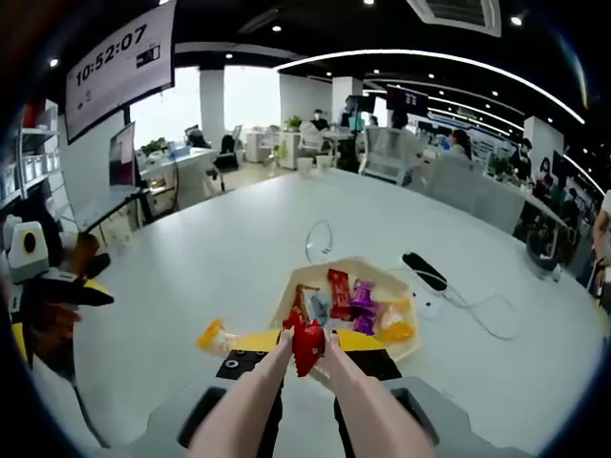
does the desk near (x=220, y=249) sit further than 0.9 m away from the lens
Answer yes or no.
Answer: No.
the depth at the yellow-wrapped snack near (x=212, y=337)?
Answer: 0.229 m.
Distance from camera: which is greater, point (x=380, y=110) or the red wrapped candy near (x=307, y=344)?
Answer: Point (x=380, y=110).
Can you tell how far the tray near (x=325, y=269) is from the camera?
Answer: 0.342 m.
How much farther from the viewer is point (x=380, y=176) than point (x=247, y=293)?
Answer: 1.561 m.
